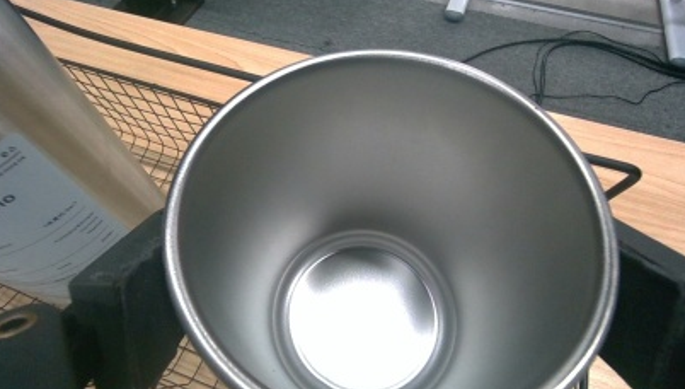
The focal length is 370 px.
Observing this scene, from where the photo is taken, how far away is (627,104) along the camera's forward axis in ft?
3.93

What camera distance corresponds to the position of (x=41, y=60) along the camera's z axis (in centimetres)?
13.1

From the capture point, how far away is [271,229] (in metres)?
0.10

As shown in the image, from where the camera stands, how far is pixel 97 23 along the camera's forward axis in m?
0.37

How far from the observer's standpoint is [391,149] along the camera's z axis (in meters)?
0.10

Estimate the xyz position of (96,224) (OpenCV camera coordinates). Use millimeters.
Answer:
(-113, 14, 168)

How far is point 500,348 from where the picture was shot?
3.19 inches

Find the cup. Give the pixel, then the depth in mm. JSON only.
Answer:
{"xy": [391, 214], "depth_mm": 107}

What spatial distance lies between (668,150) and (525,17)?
1363 millimetres

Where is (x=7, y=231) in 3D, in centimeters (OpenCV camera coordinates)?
(-12.7, 1.4, 13.9)

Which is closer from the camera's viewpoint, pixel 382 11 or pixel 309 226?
pixel 309 226

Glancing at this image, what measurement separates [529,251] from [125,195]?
0.18 meters

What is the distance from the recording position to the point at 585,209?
0.230 ft

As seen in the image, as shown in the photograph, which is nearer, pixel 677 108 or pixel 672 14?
pixel 677 108

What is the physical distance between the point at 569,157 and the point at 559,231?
15 mm

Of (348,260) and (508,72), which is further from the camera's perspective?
(508,72)

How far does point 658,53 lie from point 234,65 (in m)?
1.61

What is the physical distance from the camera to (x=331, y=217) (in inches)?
4.23

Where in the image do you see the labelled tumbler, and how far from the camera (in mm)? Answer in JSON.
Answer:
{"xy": [34, 169], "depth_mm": 134}
